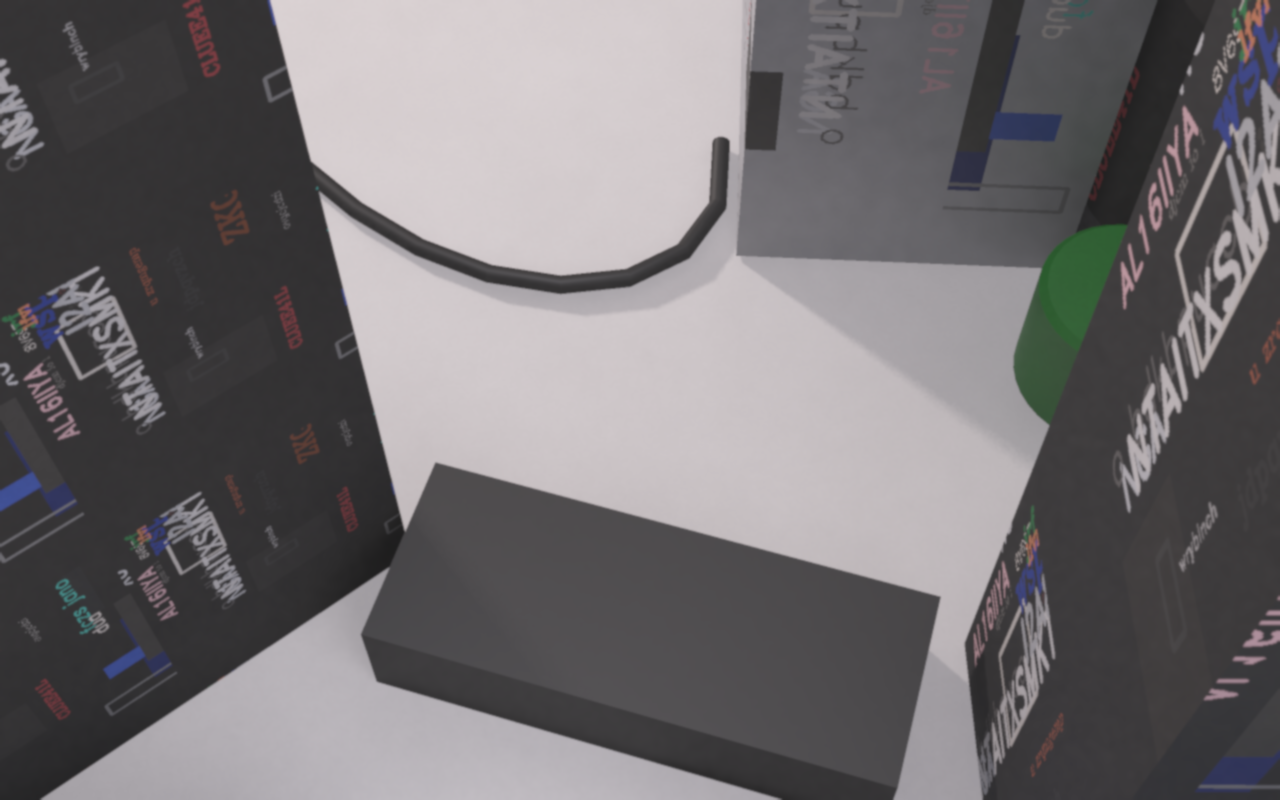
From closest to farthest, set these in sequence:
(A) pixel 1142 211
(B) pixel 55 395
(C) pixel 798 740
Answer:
1. (A) pixel 1142 211
2. (B) pixel 55 395
3. (C) pixel 798 740

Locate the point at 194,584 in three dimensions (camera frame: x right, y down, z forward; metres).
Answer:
(-0.070, 0.029, 0.258)

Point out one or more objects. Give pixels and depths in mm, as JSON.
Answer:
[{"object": "block", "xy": [652, 640], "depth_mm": 268}]

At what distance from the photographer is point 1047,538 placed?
22.8 centimetres

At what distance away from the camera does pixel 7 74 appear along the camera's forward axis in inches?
6.66

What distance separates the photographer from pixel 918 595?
0.272m

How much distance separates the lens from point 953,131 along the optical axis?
0.986 ft

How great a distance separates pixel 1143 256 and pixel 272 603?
0.159 metres

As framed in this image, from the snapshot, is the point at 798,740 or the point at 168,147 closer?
the point at 168,147

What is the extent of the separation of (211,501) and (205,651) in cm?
4.0

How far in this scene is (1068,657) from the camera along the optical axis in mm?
217

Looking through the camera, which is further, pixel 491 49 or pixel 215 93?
pixel 491 49

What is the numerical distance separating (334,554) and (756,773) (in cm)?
8.0

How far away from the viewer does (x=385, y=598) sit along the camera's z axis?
0.272 meters

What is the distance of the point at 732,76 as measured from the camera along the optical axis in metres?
0.363

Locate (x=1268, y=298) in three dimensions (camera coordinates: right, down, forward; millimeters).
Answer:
(57, -9, 148)

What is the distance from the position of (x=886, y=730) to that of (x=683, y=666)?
34mm

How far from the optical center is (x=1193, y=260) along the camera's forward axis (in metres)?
0.168
